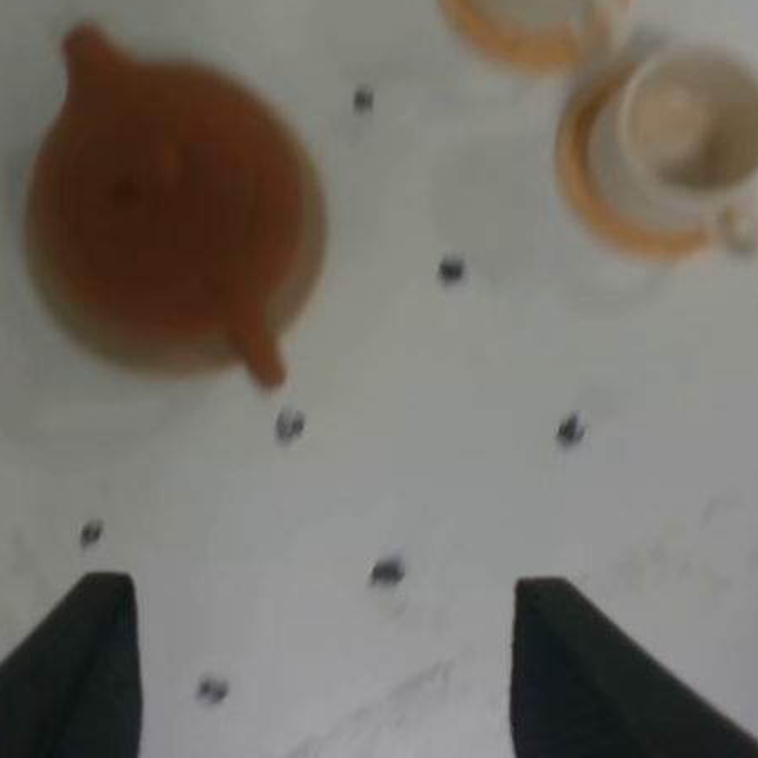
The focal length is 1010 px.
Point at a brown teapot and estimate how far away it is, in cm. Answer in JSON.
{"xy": [169, 189], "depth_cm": 29.9}
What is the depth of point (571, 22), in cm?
36.9
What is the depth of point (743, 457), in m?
0.366
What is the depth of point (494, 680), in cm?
35.3
